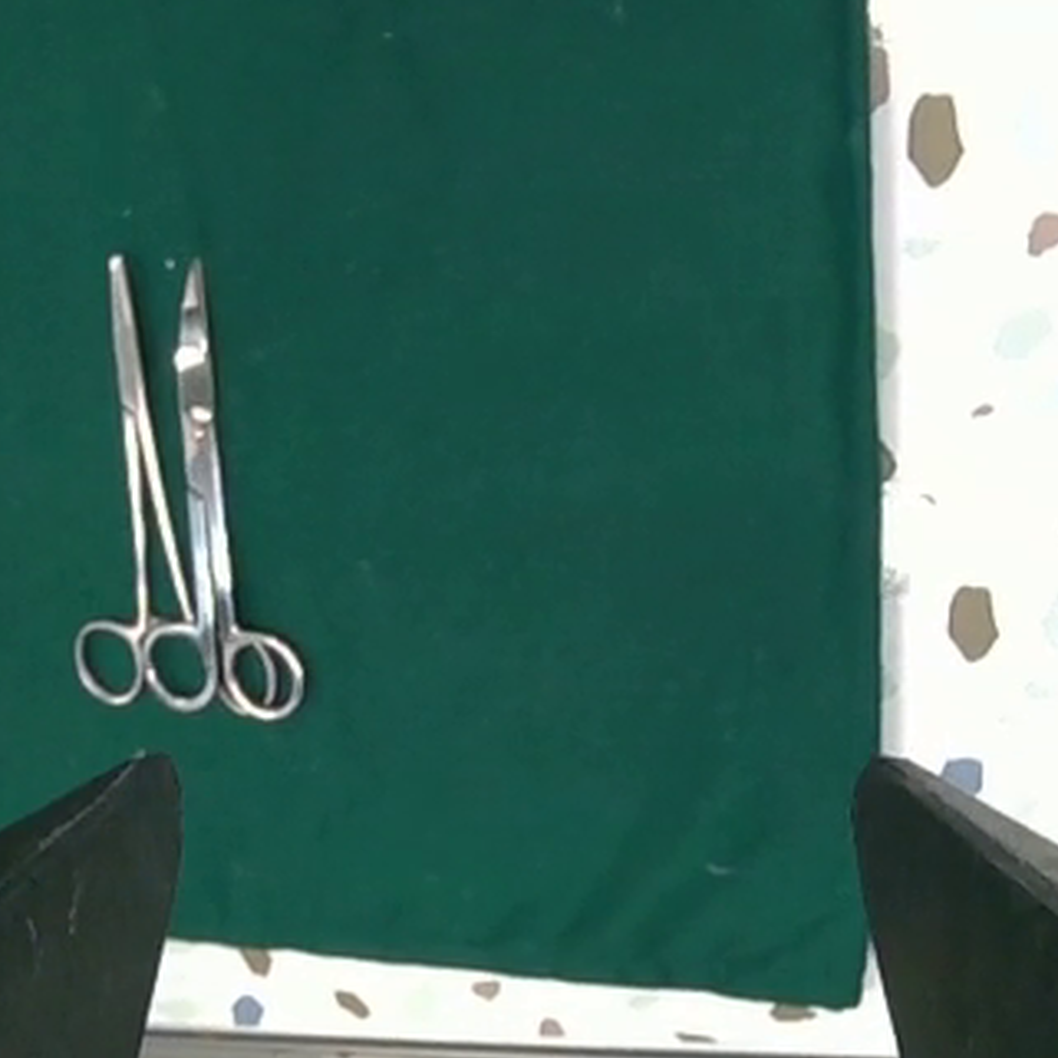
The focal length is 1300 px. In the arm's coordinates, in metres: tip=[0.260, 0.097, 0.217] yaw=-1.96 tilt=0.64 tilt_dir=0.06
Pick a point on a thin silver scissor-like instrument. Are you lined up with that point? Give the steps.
Thin silver scissor-like instrument: at (248, 670)
Going straight down, the gripper lands at: (770, 477)
Offset right in the image ~ -0.154 m
Offset up in the image ~ -0.070 m
Image right, in the arm's axes = (cos(yaw), sin(yaw)) = (cos(-1.96), sin(-1.96)) = (-0.379, -0.925)
Image up, in the arm's axes = (-sin(yaw), cos(yaw)) = (0.925, -0.379)
Move = offset right * image right + offset up * image up = -0.154 * (-0.379, -0.925) + (-0.070) * (0.925, -0.379) = (-0.006, 0.169) m
Goal = tip + move = (0.260, 0.097) + (-0.006, 0.169) = (0.254, 0.266) m
Length of the move = sqrt((-0.006)**2 + 0.169**2) = 0.169 m
Lined up (within 0.02 m)? 0.169 >= 0.02, so no
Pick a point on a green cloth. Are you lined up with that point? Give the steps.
Green cloth: at (489, 103)
Going straight down, the gripper lands at: (770, 477)
Offset right in the image ~ -0.073 m
Offset up in the image ~ 0.091 m
Image right, in the arm's axes = (cos(yaw), sin(yaw)) = (cos(-1.96), sin(-1.96)) = (-0.379, -0.925)
Image up, in the arm's axes = (-sin(yaw), cos(yaw)) = (0.925, -0.379)
Move = offset right * image right + offset up * image up = -0.073 * (-0.379, -0.925) + 0.091 * (0.925, -0.379) = (0.112, 0.033) m
Goal = tip + move = (0.260, 0.097) + (0.112, 0.033) = (0.372, 0.130) m
Length of the move = sqrt(0.112**2 + 0.033**2) = 0.117 m
Lined up (within 0.02 m)? 0.117 >= 0.02, so no
